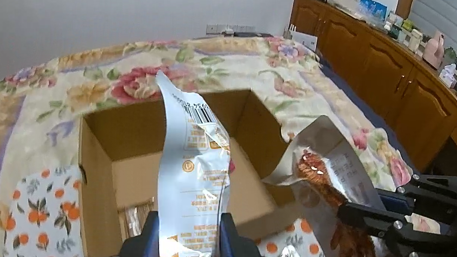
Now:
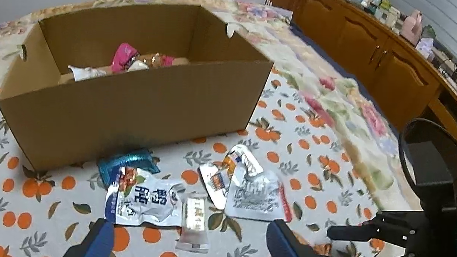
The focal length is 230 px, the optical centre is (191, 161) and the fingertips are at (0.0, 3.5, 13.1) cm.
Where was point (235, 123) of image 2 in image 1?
[284, 222]
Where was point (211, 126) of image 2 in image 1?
[266, 233]
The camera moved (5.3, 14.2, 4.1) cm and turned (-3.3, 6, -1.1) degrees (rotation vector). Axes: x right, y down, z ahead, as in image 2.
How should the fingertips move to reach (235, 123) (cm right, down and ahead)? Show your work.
In image 1: (284, 222)
Lens distortion: too large to triangulate
Depth ≈ 32.5 cm
Right of the camera ≈ 6.4 cm
Down from the camera ≈ -5.5 cm
From the fingertips = (right, down, depth) - fingertips = (6.4, -5.5, 32.5) - (0.0, 3.5, 13.1) = (6.4, -9.0, 19.4) cm
Between the fingers? no
